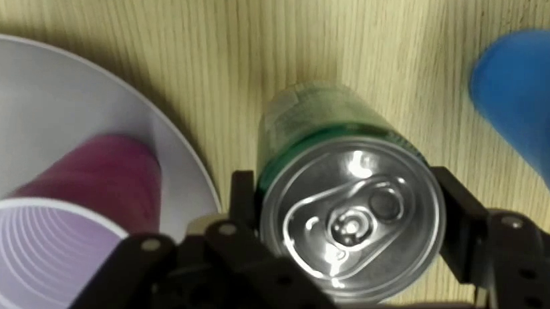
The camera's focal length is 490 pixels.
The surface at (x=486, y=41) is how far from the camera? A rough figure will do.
0.28 m

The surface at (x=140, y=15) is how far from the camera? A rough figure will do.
0.26 m

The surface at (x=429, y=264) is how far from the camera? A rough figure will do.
0.15 m

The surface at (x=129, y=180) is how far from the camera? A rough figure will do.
0.23 m

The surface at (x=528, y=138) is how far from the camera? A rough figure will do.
0.22 m

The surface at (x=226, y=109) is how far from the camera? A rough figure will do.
0.28 m

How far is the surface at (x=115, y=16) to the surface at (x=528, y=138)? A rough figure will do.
0.21 m

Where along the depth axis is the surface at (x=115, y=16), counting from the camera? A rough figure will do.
0.26 m

